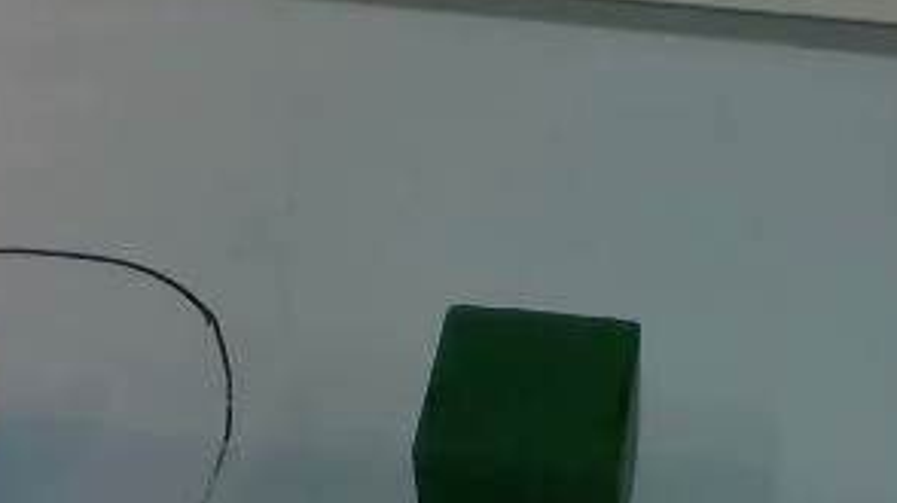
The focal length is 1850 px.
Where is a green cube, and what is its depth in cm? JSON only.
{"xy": [529, 428], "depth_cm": 43.5}
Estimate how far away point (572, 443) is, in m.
0.432
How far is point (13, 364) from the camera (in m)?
0.518
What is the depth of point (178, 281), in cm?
54.0
